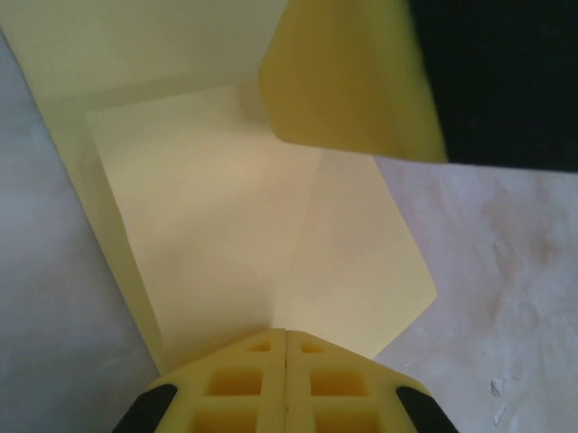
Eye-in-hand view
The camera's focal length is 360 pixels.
Question: I want to know how far point [194, 351] is from the camera. No need to be exact.
Answer: 9 cm

Question: Please report the distance between the lens and the paper located at [208, 216]. No need to be exact.
Answer: 9 cm

Question: Tell me if point [468, 291] is beyond 33 cm from the camera. (yes/no)
Answer: no

Question: Does point [351, 200] appear closer to the camera than point [231, 281] in this picture? (yes/no)
Answer: no

Question: Estimate how far from the lens point [156, 154] is. No need to be exact.
Answer: 9 cm

Question: How far from the camera would you say point [324, 294] is? No need to be exact.
Answer: 11 cm

Question: What's the distance between point [324, 294] and the paper located at [208, 216]? No need to be exact.
Answer: 4 cm

Question: What distance separates point [439, 132] from the camera? No need to be exact.
Answer: 4 cm

